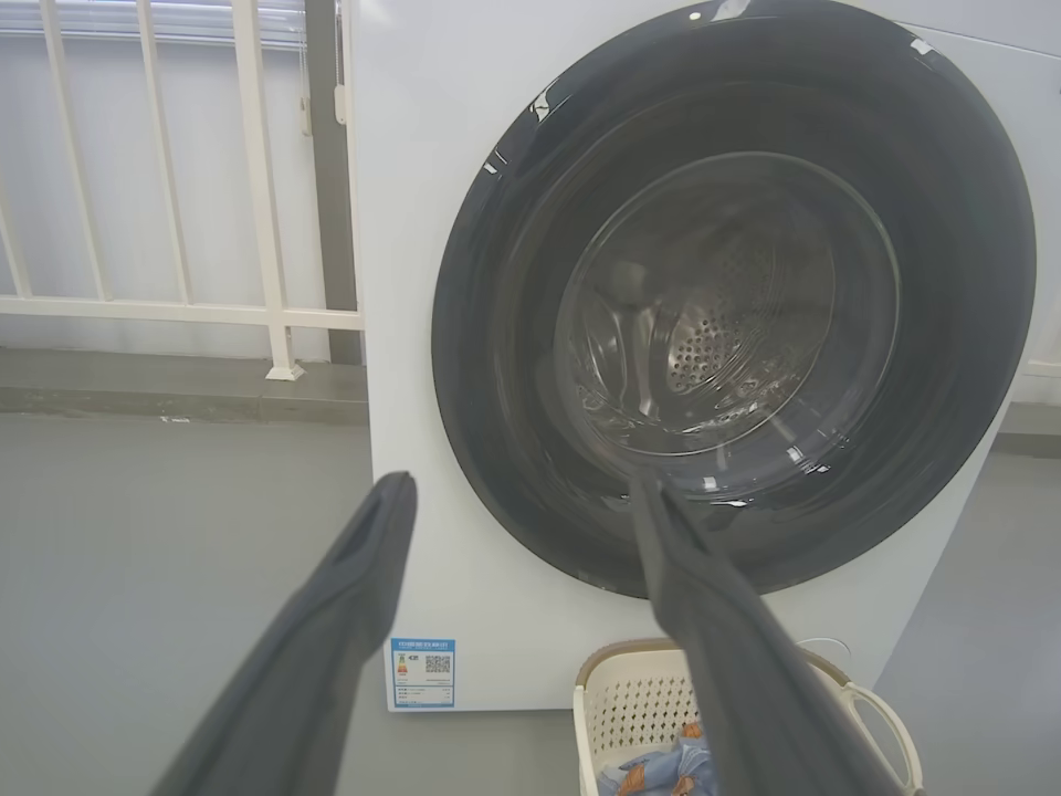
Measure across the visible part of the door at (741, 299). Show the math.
Actual size ≈ 47.4 cm
Edges: (434, 299), (1032, 299)
Size in the image = 1032 - 434 = 598 px
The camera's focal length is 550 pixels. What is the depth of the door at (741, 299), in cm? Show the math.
Distance = focal length × actual size / size in the image = 550 × 47.4 / 598 = 43.6 cm
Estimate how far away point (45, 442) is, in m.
1.157
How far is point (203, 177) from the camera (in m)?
1.196
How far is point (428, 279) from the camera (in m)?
0.418
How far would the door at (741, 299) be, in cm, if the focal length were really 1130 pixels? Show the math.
Distance = focal length × actual size / size in the image = 1130 × 47.4 / 598 = 89.6 cm
